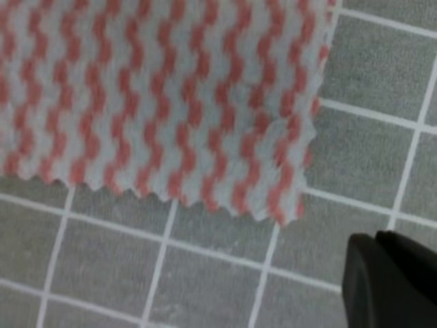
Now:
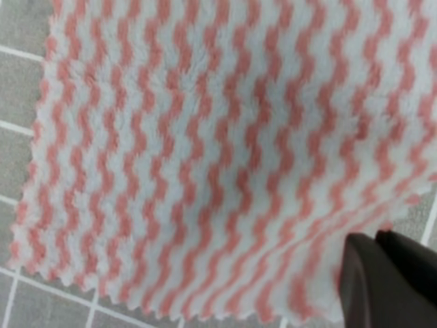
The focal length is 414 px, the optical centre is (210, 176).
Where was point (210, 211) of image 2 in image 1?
[97, 71]
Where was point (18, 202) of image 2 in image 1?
out of view
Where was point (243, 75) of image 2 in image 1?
out of view
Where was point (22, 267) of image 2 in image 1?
out of view
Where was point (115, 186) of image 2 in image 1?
out of view
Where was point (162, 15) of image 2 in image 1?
out of view
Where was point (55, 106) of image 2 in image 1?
out of view
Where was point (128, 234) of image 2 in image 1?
[5, 102]
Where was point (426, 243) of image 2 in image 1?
[315, 89]
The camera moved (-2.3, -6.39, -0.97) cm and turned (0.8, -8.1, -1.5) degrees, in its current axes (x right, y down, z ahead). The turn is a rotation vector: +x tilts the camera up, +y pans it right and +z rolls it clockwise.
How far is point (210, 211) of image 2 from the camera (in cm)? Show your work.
Same point in image 1: (97, 71)
Lens distortion: small
Without the rotation = (97, 71) rotated by (-0.8, 8.1, 1.5) degrees = (161, 78)
Parallax in y = 78 - 211 = -133 px
Pixels from centre = 78 - 176 = -98 px
Depth = (focal length · move down - pixels from centre · move ahead) / parallax = (414 · (-6.39) - (-98) · (-0.97)) / (-133) = (-2645.46 - 95.06) / (-133) = -2740.52 / (-133) = 20.6 cm
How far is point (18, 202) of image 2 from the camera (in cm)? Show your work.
Same point in image 1: out of view, so can't triangulate
Estimated depth ≈ 22.9 cm
